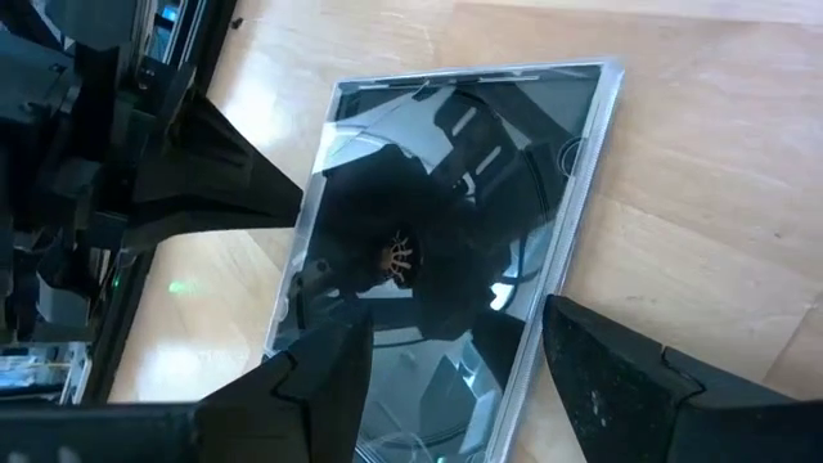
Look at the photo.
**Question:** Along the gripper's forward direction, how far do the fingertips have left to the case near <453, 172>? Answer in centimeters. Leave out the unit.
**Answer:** 4.3

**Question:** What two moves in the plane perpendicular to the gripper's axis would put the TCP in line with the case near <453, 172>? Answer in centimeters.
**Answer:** 0.3 right / 2.7 up

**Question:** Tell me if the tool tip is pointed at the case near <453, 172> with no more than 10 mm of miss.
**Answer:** no

